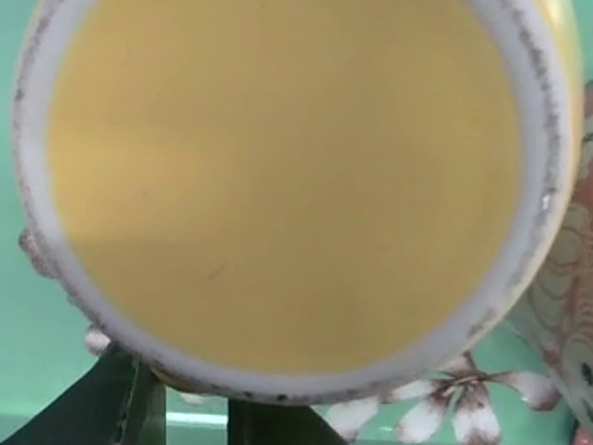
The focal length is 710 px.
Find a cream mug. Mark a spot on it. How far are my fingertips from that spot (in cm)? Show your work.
Where the fingertips would meet: pixel (201, 332), depth: about 14.9 cm
Cream mug: pixel (297, 90), depth: about 6.9 cm
Ahead = object depth - fingertip depth = 6.9 - 14.9 = -8.0 cm
Right of the fingertips: about 1.2 cm
Down from the fingertips: about -3.3 cm
Straight-line distance = sqrt(ahead^2 + right^2 + down^2) = sqrt((-8.0)^2 + 1.2^2 + (-3.3)^2) = 8.7 cm
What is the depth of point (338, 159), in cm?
7.1
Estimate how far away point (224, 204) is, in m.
0.07
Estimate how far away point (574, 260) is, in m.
0.13
